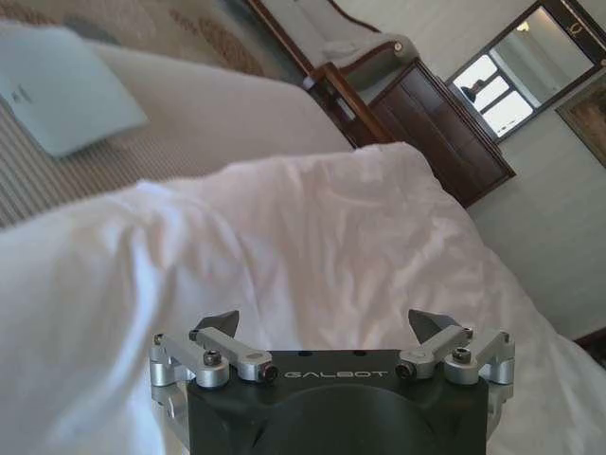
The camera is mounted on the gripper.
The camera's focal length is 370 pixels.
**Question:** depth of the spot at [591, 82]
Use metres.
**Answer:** ~2.83 metres

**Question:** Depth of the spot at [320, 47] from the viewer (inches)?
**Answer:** ~116 inches

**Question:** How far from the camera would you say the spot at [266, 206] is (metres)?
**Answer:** ~0.39 metres

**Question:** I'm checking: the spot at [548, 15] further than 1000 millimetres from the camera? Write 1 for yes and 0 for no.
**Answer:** 1

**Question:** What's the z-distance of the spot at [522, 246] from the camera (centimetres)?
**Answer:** ~331 centimetres

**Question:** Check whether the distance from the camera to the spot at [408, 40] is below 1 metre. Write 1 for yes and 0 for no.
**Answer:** 0

